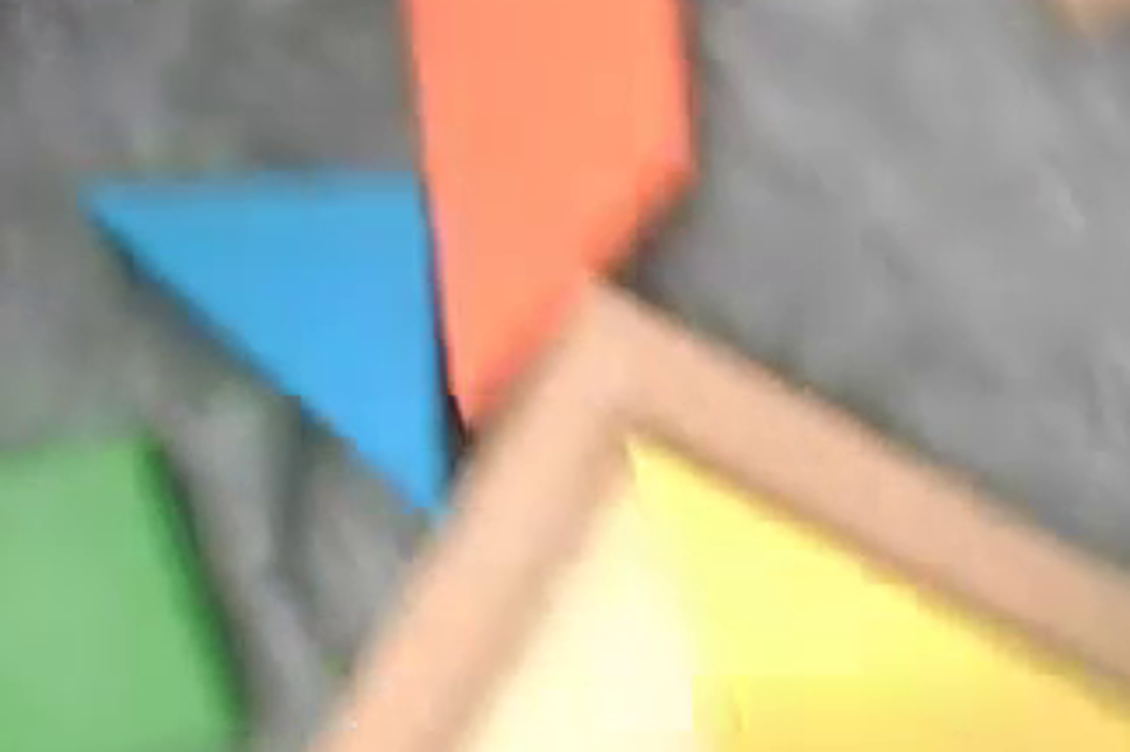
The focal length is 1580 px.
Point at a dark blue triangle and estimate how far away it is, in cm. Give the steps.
Position in the image: (306, 271)
Edges: (250, 363), (412, 175)
Size in the image = √((412 − 250)² + (363 − 175)²) = 248 px
Physical size ≈ 2.6 cm
Distance = focal length × physical size ÷ size in the image = 1580 × 2.6 ÷ 248 = 16.6 cm
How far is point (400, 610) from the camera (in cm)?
17.3
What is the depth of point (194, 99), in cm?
16.5
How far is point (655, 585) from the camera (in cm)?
17.4
